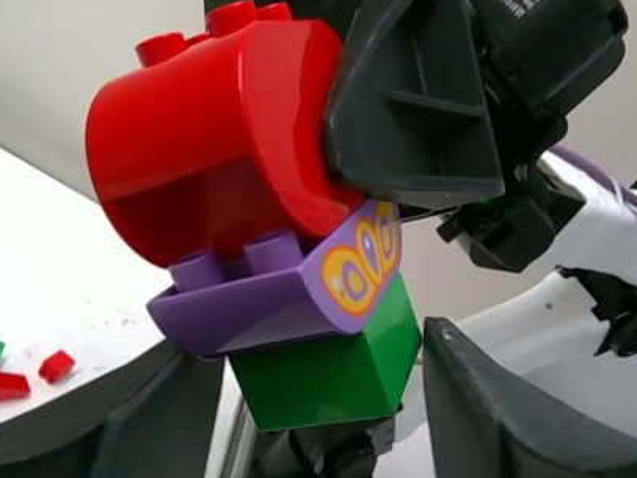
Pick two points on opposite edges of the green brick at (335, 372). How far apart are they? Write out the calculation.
Actual size ≈ 4.0 cm
Endpoints: (252, 414), (418, 332)
Size in pixels = √((418 − 252)² + (414 − 332)²) = 185 px
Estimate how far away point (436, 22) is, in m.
0.177
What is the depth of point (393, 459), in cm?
66.3
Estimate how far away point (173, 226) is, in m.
0.104
